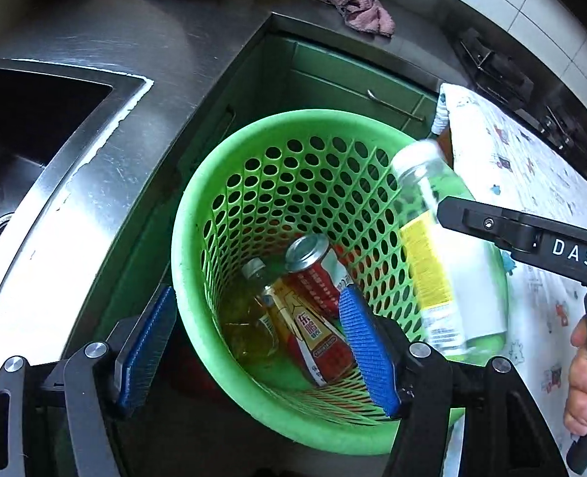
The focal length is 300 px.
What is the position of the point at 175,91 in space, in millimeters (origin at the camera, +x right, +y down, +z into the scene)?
(-113, -142, 254)

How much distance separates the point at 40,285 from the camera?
0.476 feet

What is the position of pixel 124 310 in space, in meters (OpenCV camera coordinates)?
(-0.144, 0.065, 0.229)

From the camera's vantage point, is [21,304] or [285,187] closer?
[21,304]

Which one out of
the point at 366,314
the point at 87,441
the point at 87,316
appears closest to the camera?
the point at 87,441

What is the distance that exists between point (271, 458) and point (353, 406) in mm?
713

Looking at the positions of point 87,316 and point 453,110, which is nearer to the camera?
point 87,316

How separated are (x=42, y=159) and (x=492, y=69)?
1.008 metres

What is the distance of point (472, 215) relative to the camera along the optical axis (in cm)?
13.9

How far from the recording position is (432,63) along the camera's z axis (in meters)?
0.484

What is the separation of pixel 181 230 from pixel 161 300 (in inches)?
2.60

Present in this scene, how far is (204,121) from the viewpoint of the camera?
297 millimetres

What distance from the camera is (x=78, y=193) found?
7.12 inches

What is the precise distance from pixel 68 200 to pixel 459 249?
0.923ft

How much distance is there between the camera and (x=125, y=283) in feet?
0.710

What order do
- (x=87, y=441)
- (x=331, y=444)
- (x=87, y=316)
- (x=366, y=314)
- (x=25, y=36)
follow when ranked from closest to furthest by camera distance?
(x=87, y=441) → (x=366, y=314) → (x=331, y=444) → (x=87, y=316) → (x=25, y=36)

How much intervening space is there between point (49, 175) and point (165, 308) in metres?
0.173

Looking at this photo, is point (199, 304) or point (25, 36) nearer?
point (199, 304)

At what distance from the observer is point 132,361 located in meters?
0.072

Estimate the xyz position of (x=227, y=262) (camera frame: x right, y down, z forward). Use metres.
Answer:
(-0.068, 0.025, 0.311)

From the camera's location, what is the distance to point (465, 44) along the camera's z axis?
63.0cm

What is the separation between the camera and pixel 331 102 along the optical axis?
55.2 centimetres

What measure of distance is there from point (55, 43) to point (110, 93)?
0.190 m
